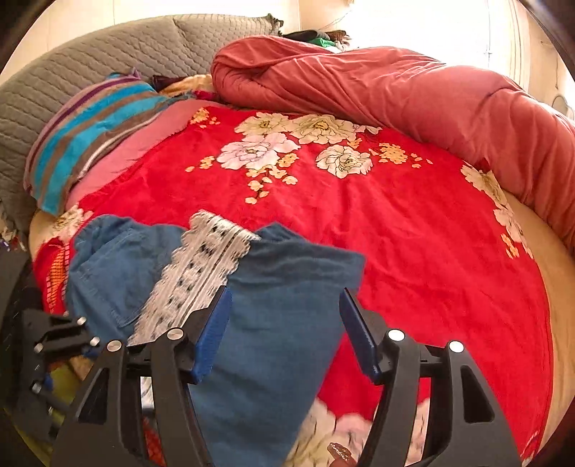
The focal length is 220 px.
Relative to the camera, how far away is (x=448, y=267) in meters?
0.206

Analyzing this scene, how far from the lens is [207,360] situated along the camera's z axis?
0.074m

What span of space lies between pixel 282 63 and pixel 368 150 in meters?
0.457

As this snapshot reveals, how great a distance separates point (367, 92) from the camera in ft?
1.427

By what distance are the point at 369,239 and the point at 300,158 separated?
20.9 centimetres

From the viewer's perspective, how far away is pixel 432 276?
0.201m

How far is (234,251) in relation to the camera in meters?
0.201

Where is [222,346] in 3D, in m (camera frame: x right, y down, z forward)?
(-0.049, 0.085, 0.152)

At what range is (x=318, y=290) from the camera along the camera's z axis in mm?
186

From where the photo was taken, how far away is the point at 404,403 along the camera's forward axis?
0.136ft

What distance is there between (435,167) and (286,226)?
1.118 feet

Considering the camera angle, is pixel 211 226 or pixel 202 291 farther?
pixel 211 226

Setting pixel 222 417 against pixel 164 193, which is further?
pixel 164 193

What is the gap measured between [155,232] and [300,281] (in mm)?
191

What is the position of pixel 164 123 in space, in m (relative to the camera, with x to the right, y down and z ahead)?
(-0.379, -0.360, 0.554)

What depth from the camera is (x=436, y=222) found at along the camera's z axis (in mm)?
260

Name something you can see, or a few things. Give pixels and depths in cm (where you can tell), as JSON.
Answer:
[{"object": "rolled rust-red duvet", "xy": [413, 93], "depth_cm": 37.8}, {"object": "grey quilted headboard", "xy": [119, 50]}, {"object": "red floral blanket", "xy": [395, 234], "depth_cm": 24.8}, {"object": "striped pillow", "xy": [90, 133]}]

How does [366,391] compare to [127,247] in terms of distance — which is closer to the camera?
[366,391]
